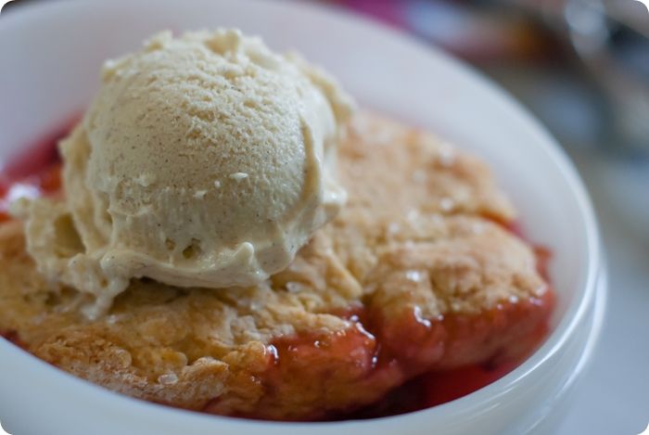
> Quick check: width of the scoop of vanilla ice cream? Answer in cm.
Approximately 4.7 cm.
